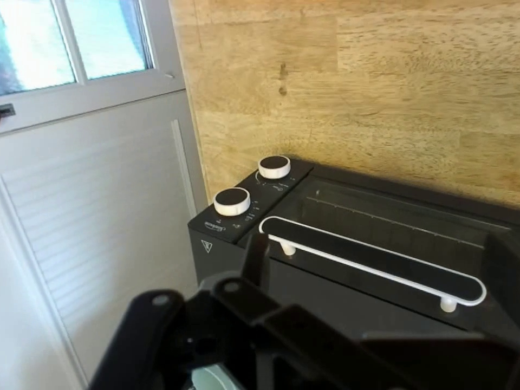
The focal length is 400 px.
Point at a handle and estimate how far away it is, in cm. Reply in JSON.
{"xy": [442, 282], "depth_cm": 30.4}
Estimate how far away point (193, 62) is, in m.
0.622
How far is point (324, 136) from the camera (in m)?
0.547
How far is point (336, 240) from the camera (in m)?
0.353
